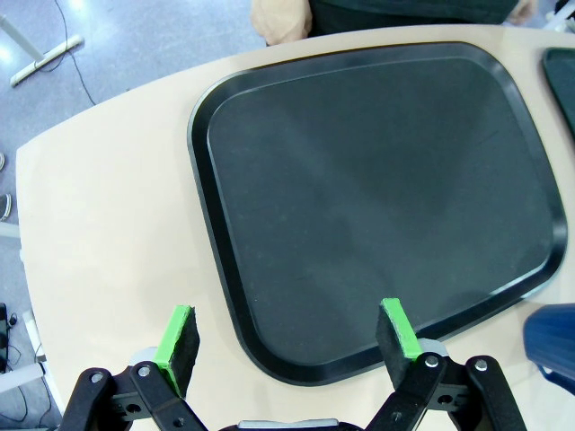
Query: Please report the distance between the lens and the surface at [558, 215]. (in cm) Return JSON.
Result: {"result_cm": 25.8}
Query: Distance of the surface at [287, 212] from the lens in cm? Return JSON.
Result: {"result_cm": 25.4}
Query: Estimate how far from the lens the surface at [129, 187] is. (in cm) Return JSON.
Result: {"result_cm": 25.6}
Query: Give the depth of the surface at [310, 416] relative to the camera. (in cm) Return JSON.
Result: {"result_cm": 23.4}
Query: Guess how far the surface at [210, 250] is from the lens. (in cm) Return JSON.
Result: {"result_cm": 25.2}
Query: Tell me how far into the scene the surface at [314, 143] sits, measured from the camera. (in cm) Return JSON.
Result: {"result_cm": 26.3}
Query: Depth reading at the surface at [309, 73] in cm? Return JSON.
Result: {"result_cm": 27.2}
